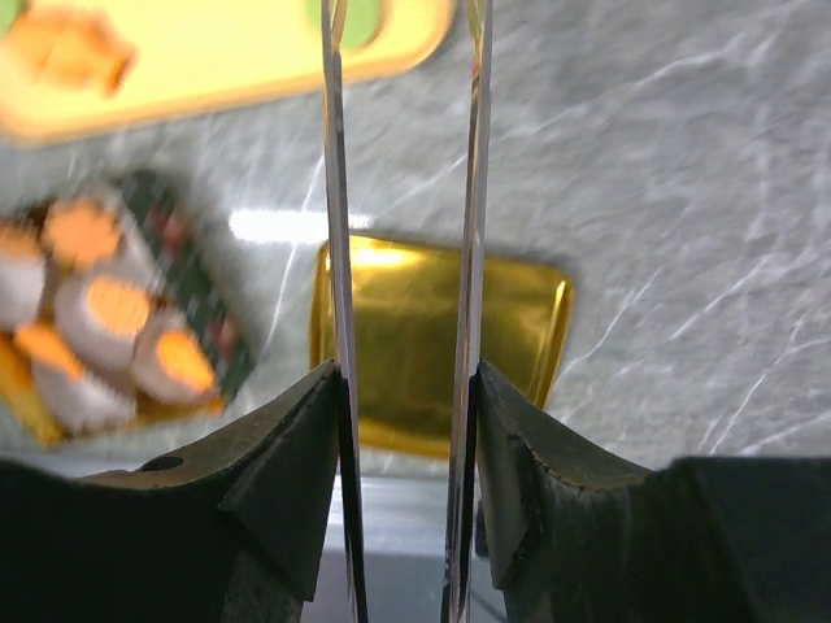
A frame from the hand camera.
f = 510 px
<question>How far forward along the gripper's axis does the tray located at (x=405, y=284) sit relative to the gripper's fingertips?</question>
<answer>6.4 inches</answer>
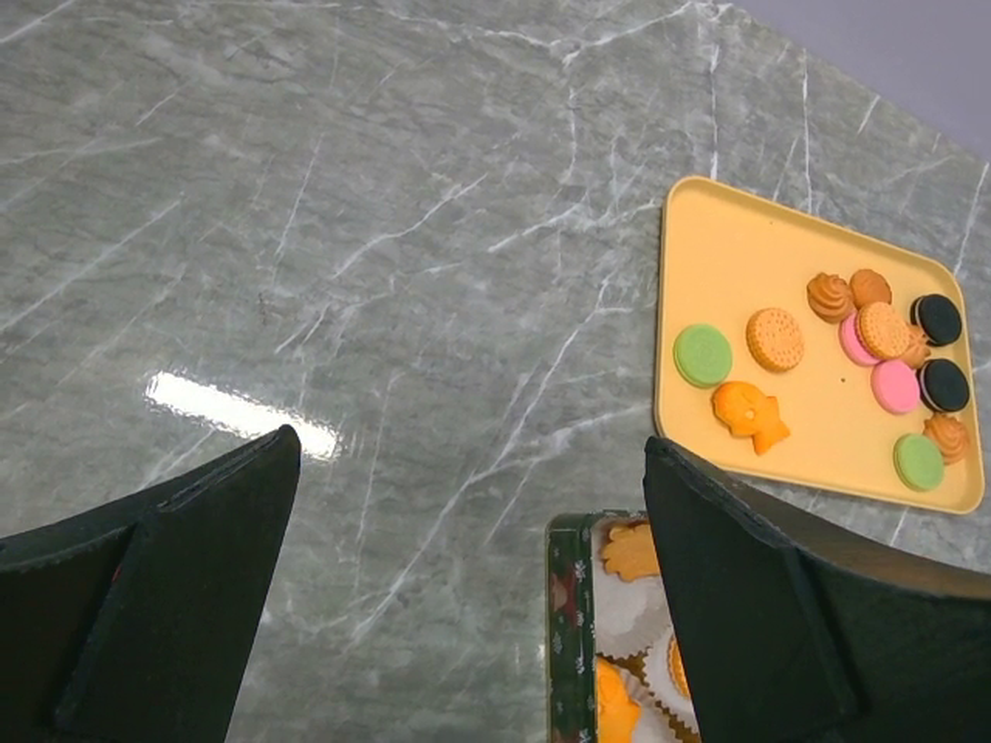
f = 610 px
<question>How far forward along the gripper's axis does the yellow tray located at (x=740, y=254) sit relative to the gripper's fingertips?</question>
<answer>11.6 inches</answer>
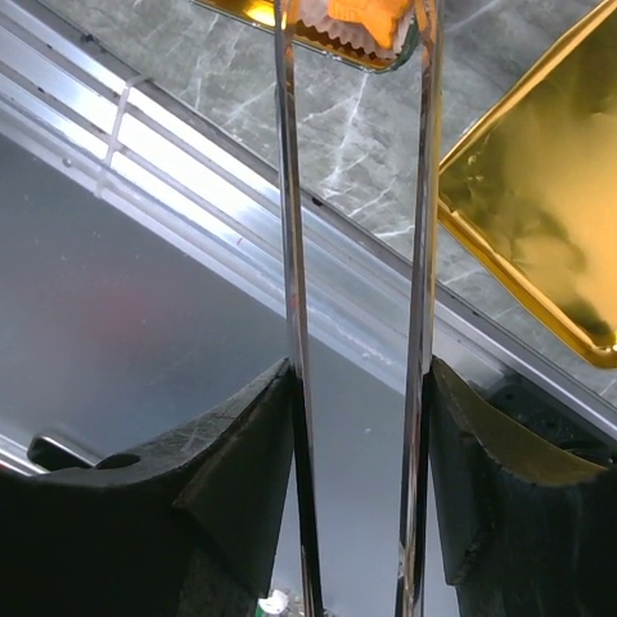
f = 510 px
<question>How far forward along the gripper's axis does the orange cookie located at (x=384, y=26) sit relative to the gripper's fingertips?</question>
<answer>5.8 inches</answer>
